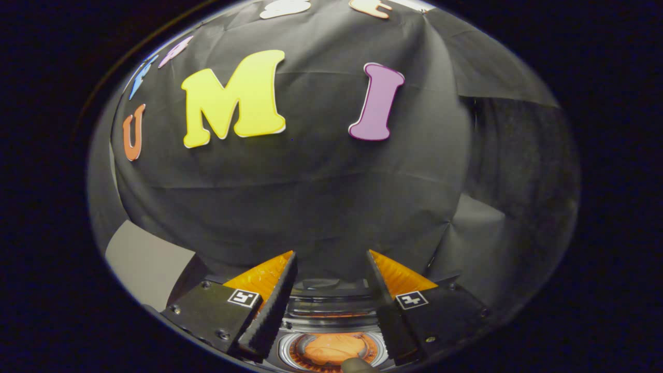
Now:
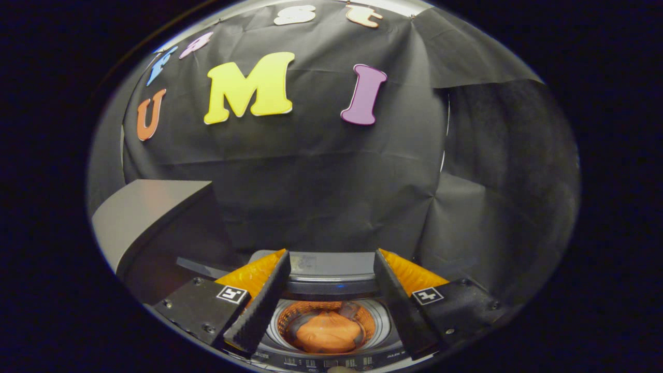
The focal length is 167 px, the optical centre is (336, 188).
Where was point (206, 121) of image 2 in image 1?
[186, 144]
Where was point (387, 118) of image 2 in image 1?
[404, 130]
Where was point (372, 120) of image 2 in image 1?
[385, 134]
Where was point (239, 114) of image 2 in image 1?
[222, 135]
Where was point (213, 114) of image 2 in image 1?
[192, 135]
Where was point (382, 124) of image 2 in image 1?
[398, 138]
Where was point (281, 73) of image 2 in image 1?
[268, 79]
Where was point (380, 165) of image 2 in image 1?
[394, 187]
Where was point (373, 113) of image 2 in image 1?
[387, 125]
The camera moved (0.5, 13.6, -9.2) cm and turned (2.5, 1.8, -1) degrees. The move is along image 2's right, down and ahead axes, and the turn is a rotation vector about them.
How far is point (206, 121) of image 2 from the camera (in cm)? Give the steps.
Match in image 1: (186, 144)
Lens distortion: too large to triangulate
Depth by eye ≈ 45.0 cm
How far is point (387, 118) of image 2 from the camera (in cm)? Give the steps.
Match in image 1: (404, 130)
Lens distortion: too large to triangulate
Depth by eye ≈ 59.1 cm
